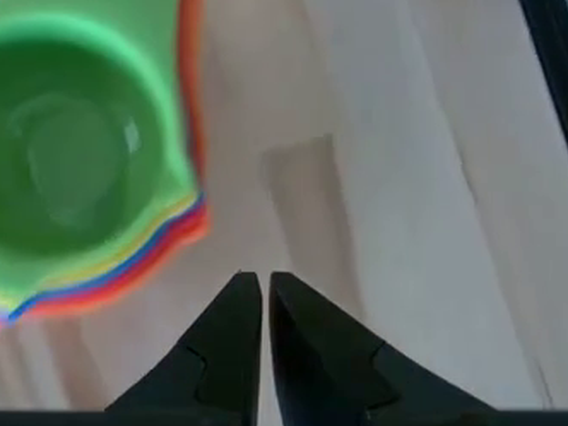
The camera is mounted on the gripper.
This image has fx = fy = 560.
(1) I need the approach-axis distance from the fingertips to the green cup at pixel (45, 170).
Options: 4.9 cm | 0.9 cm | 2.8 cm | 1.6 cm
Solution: 4.9 cm
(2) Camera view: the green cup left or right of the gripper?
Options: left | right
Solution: left
